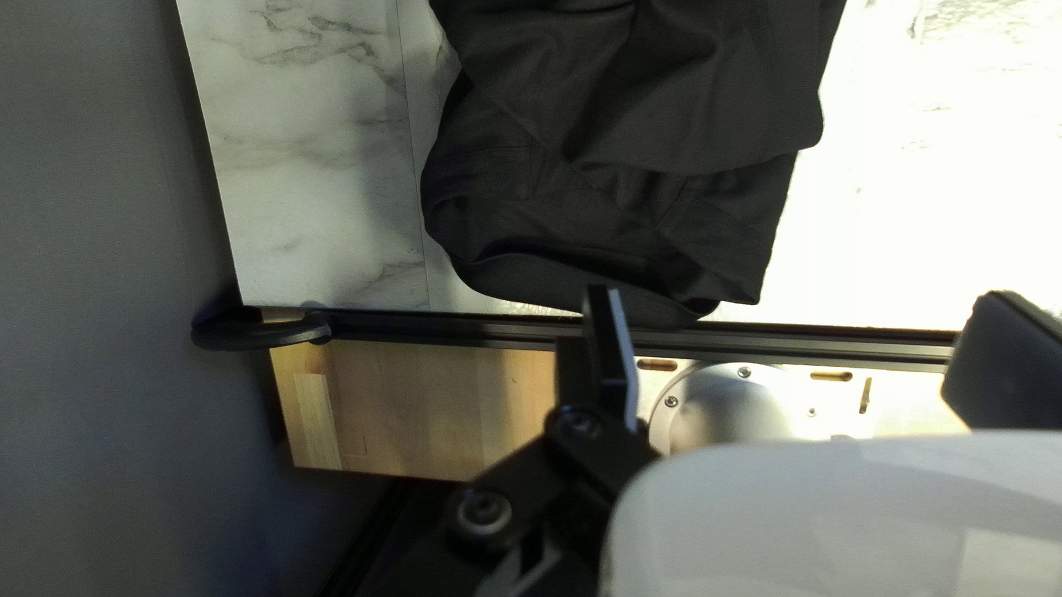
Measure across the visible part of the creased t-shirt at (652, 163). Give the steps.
Physical size ~ 21.4 cm
Endpoints: (426, 163), (792, 163)
Size in pixels = 792 - 426 = 366 px
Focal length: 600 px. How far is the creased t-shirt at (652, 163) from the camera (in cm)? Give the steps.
Distance from the camera = focal length * physical size / size in pixels = 600 * 21.4 / 366 = 35.1 cm
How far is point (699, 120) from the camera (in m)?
0.33
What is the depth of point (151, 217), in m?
0.42
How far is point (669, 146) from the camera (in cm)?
33.5
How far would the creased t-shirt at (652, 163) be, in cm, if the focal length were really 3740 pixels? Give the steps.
Distance from the camera = focal length * physical size / size in pixels = 3740 * 21.4 / 366 = 218.7 cm
